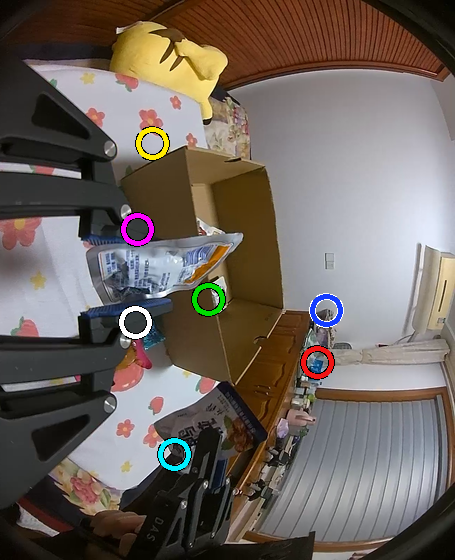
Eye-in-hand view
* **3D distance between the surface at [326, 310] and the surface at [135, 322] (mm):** 2370
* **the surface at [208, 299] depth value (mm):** 231
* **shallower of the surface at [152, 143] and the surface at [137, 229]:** surface at [137, 229]
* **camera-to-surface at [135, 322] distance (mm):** 88
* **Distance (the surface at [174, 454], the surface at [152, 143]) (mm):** 402
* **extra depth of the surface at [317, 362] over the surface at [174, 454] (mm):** 1717
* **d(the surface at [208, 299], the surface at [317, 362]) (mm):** 2038
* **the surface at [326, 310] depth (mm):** 2126
